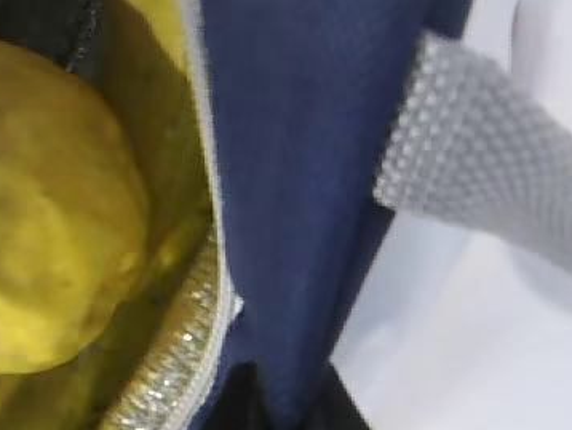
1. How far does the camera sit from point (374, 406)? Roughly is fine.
Around 27 cm
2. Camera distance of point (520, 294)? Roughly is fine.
Around 25 cm
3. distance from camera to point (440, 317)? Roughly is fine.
Around 26 cm
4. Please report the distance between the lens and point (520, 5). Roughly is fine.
Around 26 cm
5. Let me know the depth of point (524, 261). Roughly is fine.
Around 25 cm
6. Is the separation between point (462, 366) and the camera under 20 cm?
No
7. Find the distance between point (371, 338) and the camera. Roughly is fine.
Around 27 cm
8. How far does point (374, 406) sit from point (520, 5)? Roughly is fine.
Around 14 cm
